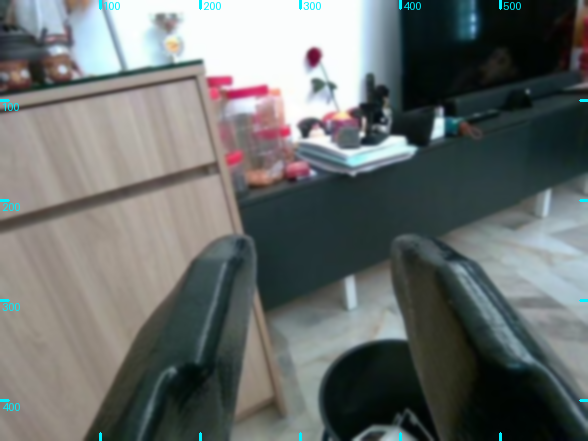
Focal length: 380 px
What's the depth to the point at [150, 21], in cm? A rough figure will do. 111cm.
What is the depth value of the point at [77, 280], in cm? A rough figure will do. Depth: 69cm.
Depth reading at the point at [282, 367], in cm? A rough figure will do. The camera is 117cm from the point at [282, 367].
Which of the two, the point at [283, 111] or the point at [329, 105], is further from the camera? The point at [329, 105] is the farther one.
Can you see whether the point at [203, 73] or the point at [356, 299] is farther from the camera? My answer is the point at [356, 299].
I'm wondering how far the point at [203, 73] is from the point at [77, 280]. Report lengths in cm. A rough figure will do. It's about 45cm.
